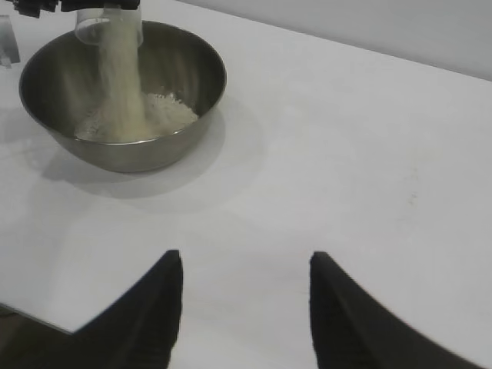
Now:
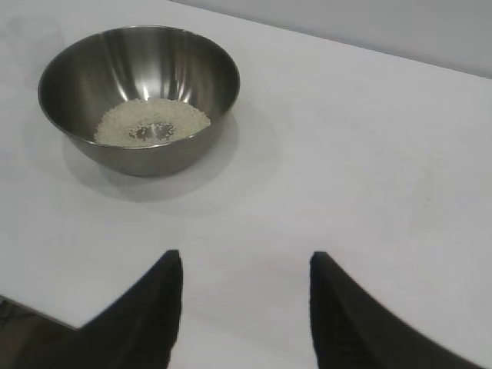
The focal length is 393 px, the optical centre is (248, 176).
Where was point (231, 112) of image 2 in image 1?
[217, 108]
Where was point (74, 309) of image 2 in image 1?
[57, 308]
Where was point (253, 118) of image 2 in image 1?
[240, 114]
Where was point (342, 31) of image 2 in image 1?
[328, 27]
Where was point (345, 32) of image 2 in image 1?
[331, 29]
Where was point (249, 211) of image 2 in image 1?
[236, 208]
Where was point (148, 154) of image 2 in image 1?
[133, 150]
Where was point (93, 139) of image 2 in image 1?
[75, 135]
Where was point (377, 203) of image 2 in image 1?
[364, 198]
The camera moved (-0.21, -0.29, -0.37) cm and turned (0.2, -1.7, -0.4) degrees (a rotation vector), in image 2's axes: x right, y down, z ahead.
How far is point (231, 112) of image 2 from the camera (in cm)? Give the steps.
Same point in image 1: (217, 108)
Lens distortion: small
With the camera's turn undone = (217, 108) rotated by (-0.2, 1.7, 0.4) degrees = (229, 109)
Shift in y = 109 − 112 = -3 px, too small to triangulate
Depth by eye ≈ 55.6 cm
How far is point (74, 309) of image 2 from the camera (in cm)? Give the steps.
Same point in image 1: (57, 308)
Lens distortion: small
With the camera's turn undone = (57, 308) rotated by (-0.2, 1.7, 0.4) degrees = (70, 306)
Shift in x = 70 − 74 = -4 px, too small to triangulate
Depth by eye ≈ 36.6 cm
